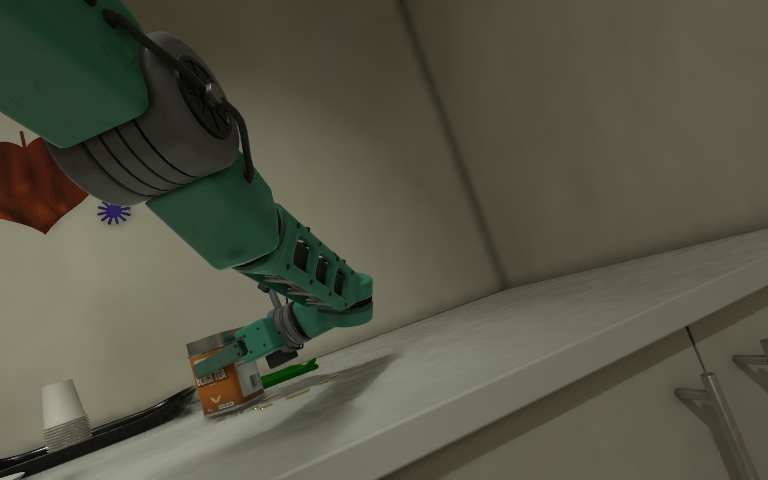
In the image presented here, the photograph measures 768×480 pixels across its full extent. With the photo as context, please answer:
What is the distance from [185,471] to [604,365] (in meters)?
0.37

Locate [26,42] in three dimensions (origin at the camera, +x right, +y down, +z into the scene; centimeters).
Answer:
(-17.6, -9.7, 22.2)

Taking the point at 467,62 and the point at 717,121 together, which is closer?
the point at 717,121

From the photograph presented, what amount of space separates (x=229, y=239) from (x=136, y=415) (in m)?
0.86

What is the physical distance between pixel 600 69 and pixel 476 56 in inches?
16.54

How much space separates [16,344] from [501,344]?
106.7 cm

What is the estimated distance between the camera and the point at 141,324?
42.39 inches

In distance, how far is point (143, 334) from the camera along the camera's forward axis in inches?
42.25

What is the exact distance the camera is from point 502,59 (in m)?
1.18

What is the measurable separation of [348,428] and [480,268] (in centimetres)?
111.4

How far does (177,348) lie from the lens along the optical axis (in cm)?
108.9

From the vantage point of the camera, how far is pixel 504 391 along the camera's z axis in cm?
35.2

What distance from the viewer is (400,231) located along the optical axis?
135.3 centimetres

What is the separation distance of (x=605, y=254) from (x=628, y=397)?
693 mm

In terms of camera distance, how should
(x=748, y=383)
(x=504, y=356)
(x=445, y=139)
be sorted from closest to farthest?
(x=504, y=356), (x=748, y=383), (x=445, y=139)

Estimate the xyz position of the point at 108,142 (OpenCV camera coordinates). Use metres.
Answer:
(-0.175, -0.062, 0.287)

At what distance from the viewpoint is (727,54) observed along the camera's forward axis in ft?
2.38

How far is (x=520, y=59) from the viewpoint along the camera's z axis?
3.693 feet

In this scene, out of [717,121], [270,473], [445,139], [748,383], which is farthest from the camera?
[445,139]

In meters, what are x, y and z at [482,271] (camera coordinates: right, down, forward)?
(0.308, 0.099, 1.412)

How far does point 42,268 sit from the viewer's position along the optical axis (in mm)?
1039

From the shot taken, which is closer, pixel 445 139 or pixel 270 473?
pixel 270 473
